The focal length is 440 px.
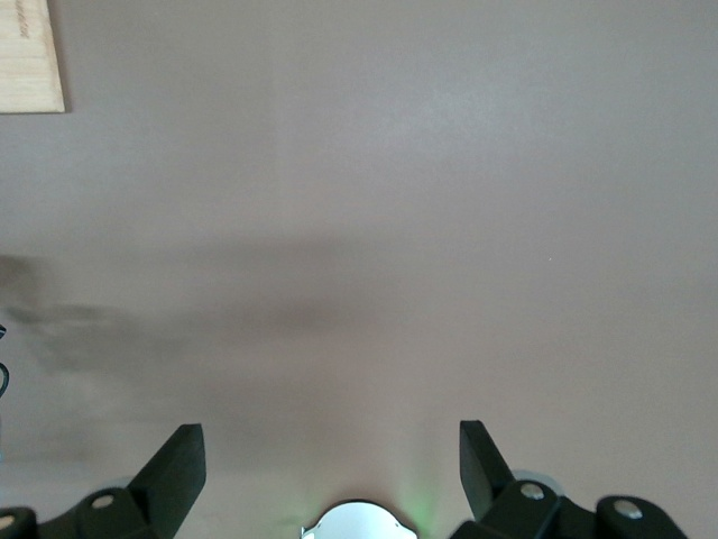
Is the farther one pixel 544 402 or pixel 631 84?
pixel 544 402

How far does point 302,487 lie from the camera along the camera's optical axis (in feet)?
2.322

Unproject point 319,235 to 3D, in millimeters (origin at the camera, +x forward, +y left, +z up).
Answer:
(608, 60, 50)

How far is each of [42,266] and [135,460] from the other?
34.0 cm

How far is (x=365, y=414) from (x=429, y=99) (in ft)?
1.529

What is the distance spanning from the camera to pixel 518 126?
22.28 inches

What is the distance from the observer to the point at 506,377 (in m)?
0.650

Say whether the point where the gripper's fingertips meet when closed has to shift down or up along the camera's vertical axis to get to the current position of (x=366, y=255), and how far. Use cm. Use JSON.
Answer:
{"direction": "up", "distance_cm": 8.2}

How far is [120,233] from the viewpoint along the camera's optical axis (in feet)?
2.018

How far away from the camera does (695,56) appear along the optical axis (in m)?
0.540

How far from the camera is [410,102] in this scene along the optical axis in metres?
0.563

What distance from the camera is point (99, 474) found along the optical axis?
712 mm

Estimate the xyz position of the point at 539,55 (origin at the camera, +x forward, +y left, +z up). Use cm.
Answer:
(54.5, -22.4, 27.3)

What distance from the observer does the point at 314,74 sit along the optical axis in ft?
1.832

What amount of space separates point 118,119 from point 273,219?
0.802 feet

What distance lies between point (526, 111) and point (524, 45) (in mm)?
80

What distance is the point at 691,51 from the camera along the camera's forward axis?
0.539m

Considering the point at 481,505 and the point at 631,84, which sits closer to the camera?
the point at 481,505

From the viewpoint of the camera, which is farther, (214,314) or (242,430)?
(242,430)

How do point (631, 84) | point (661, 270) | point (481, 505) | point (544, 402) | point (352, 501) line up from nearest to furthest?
point (481, 505) < point (631, 84) < point (661, 270) < point (544, 402) < point (352, 501)

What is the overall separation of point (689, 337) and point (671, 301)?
64 mm

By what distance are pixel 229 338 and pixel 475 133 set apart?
0.454m

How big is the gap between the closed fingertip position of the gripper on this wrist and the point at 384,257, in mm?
458

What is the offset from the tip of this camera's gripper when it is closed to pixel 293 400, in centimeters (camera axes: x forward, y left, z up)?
(50.6, 9.5, -14.0)

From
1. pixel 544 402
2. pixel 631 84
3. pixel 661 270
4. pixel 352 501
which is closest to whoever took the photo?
pixel 631 84

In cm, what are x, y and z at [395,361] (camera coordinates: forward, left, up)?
(64.9, -5.0, -13.4)

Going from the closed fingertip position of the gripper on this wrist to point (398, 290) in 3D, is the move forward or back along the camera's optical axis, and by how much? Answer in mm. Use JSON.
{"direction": "forward", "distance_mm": 459}
